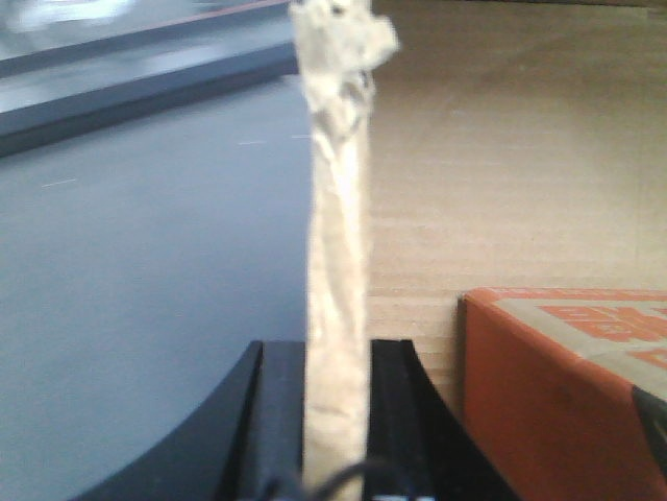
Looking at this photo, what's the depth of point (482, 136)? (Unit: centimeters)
~25.7 cm
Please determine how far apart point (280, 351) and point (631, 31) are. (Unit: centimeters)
~25.9 cm
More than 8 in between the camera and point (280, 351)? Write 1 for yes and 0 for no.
0
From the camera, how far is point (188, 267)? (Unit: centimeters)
~61.0 cm
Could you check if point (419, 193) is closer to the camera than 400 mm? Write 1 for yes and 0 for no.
1
